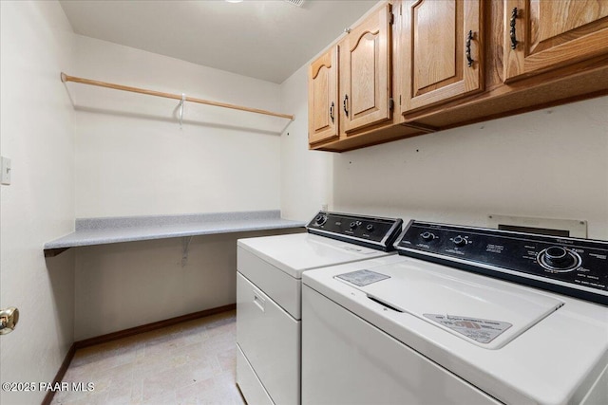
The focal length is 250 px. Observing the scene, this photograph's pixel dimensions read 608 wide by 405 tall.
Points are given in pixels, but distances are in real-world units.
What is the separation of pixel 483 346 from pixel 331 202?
164 cm

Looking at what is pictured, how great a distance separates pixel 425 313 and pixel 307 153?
1.96m

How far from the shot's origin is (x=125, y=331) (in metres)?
2.15

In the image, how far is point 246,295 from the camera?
1.42 meters

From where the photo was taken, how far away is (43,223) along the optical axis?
4.64 ft

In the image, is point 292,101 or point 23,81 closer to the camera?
point 23,81

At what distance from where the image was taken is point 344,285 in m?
0.80

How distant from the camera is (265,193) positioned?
283cm

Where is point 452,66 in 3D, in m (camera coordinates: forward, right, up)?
(0.95, 0.57, 0.52)

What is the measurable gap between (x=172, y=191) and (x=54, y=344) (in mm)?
1302

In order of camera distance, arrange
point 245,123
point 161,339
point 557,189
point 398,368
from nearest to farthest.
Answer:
1. point 398,368
2. point 557,189
3. point 161,339
4. point 245,123

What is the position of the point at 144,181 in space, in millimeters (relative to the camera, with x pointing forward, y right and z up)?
(2221, -1411, 185)

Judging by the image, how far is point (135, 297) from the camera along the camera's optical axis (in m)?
2.21

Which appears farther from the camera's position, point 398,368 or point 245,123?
point 245,123

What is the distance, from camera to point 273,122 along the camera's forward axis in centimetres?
284

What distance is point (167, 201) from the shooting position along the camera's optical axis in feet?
7.61

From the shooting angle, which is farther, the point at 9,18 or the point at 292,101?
the point at 292,101

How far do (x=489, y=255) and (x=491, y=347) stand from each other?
1.76ft

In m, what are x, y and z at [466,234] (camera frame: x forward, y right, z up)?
(1.01, 0.66, -0.13)

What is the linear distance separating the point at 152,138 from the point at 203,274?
136 centimetres

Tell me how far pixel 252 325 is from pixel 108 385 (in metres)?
1.13

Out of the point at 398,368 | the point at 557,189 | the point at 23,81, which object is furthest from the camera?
the point at 23,81

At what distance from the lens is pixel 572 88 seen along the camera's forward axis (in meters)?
0.83
